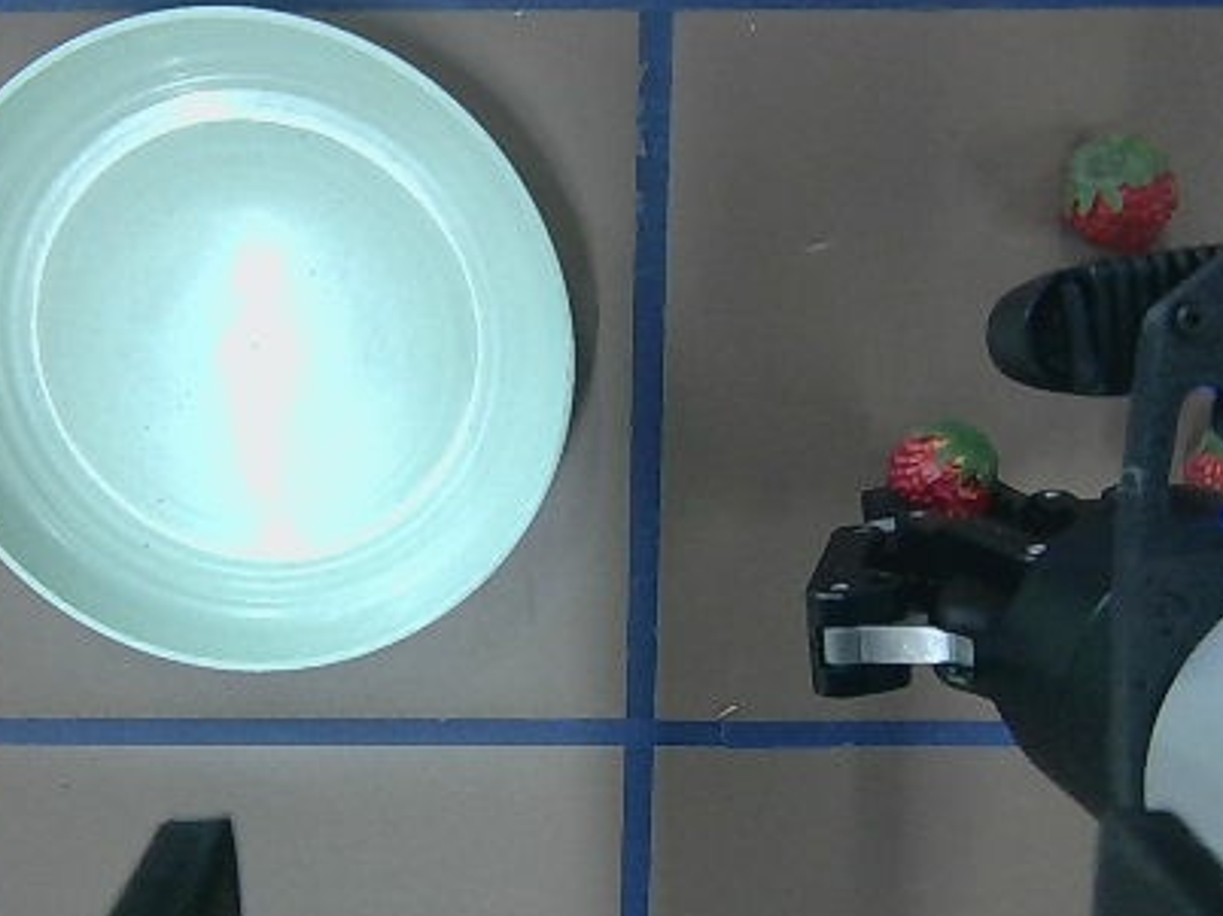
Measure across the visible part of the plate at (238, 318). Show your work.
Physical span ≈ 19.8 cm
Edges: (237, 10), (237, 667)
Span in the image = 667 − 10 = 657 px
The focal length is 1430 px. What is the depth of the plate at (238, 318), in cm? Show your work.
Depth = focal length × physical span / span in the image = 1430 × 19.8 / 657 = 43.1 cm
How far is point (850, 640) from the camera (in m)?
0.345
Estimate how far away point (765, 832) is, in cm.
49.6
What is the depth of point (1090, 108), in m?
0.418
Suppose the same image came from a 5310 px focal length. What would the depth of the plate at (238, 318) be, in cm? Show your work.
Depth = focal length × physical span / span in the image = 5310 × 19.8 / 657 = 160.0 cm
